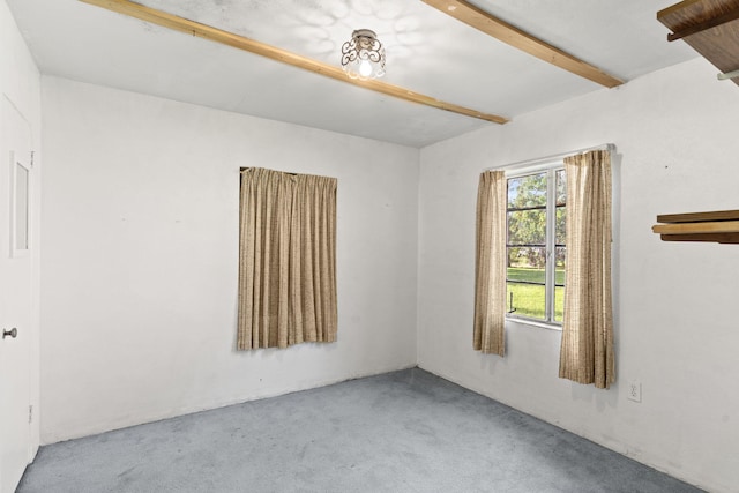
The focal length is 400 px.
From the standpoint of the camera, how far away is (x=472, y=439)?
2.97m

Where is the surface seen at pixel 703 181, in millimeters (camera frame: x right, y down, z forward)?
(2015, -390, 2430)

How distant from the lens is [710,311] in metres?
2.40

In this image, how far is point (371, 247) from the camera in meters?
4.41

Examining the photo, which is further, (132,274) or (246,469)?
(132,274)

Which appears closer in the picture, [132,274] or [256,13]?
[256,13]

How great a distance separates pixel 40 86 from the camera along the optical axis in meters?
2.80

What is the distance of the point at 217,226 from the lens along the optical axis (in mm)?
3492

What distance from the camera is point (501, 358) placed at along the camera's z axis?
369cm

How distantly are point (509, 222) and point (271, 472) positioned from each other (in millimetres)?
2819

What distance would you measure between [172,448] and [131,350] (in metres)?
0.83

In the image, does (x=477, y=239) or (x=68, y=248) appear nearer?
(x=68, y=248)

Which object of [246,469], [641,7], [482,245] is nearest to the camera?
[641,7]

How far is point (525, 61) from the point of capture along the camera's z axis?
8.32 ft

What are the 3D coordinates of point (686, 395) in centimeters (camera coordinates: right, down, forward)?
(195, 92, 248)

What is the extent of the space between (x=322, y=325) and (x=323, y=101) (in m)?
2.11

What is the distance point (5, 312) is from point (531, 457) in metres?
3.20

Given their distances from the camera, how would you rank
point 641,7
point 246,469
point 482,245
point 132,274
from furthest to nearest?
point 482,245 → point 132,274 → point 246,469 → point 641,7

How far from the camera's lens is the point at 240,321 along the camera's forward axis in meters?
3.57

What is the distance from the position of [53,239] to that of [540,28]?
3.41m

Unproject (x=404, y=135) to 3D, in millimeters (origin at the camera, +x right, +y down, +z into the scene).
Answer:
(369, -1160, 4219)

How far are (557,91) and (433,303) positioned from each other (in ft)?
7.96

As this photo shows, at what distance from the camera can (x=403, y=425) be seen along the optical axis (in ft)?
10.4
